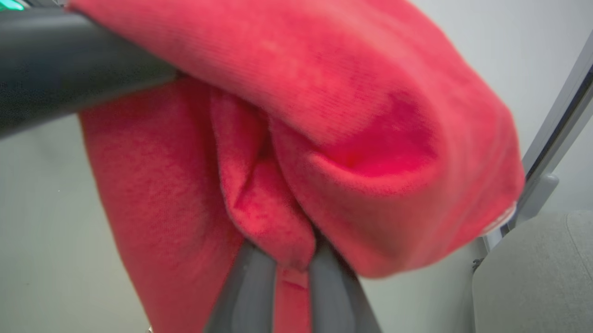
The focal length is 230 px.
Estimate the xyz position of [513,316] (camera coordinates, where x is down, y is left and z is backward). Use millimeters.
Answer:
(207, -305, -289)

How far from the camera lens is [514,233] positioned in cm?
36.9

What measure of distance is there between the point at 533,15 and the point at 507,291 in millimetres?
485

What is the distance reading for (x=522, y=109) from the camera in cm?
46.2

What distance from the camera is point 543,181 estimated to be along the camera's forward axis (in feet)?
1.680

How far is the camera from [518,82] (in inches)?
17.28

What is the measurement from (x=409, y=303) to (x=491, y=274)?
0.209 meters

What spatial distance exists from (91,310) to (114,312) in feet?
0.222

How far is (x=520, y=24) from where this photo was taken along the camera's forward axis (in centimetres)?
39.1

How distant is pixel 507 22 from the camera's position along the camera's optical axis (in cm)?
39.8

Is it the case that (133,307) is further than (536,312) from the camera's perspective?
Yes

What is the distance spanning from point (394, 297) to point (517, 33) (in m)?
0.615

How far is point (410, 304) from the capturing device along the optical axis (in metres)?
0.519

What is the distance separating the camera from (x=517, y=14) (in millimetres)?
386

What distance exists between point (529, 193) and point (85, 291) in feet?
3.885

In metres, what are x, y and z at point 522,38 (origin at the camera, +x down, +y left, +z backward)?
(-0.245, -0.439, -0.401)

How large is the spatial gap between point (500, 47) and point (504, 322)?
0.489 meters

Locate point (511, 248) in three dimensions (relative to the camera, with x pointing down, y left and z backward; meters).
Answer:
(0.136, -0.361, -0.355)

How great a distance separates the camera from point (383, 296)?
53.8 centimetres
